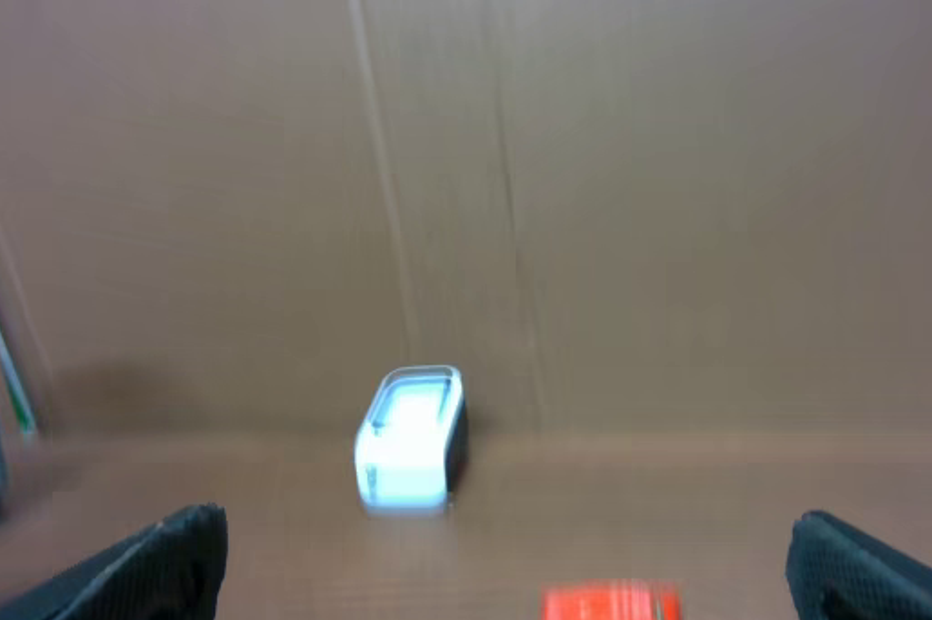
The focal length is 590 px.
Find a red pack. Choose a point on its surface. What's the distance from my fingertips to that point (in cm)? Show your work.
Where the fingertips would meet: pixel (509, 538), depth ≈ 9.5 cm
Red pack: pixel (607, 615), depth ≈ 33.2 cm
Ahead = object depth - fingertip depth = 33.2 - 9.5 = 23.7 cm
Right of the fingertips ≈ 5.5 cm
Down from the fingertips ≈ 13.2 cm
Distance = √(ahead² + right² + down²) = √(23.7² + 5.5² + 13.2²) = 27.7 cm
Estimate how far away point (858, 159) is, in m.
0.521
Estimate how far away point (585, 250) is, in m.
0.609
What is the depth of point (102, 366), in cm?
84.6
